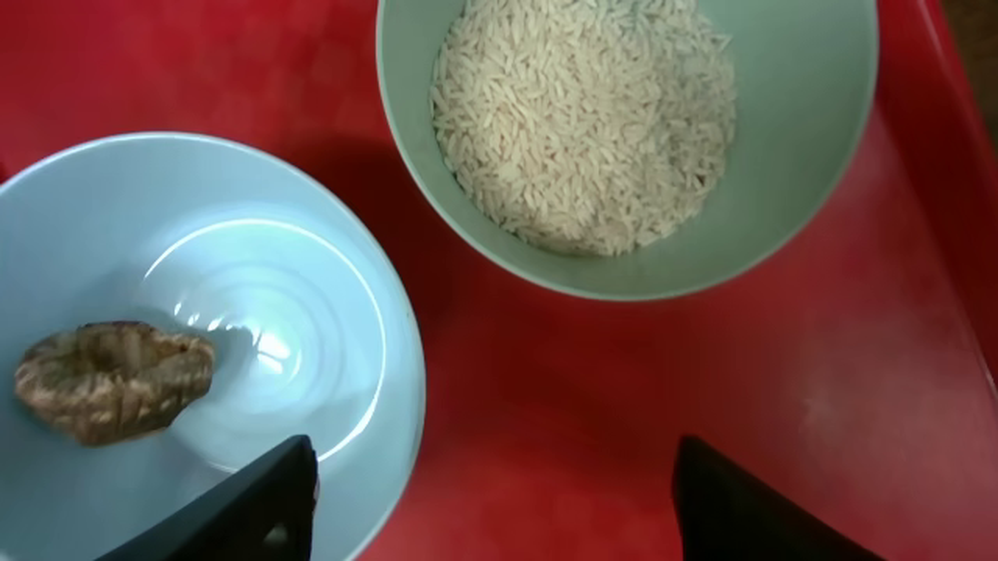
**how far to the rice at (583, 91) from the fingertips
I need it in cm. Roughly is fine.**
11 cm

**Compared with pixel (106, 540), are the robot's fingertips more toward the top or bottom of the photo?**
top

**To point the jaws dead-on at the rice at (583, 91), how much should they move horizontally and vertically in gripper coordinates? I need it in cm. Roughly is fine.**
3 cm right, 6 cm up

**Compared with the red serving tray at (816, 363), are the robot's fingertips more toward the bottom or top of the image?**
bottom

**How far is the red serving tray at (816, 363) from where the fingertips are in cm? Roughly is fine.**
14 cm

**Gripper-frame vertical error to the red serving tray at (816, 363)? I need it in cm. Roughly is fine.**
3 cm down

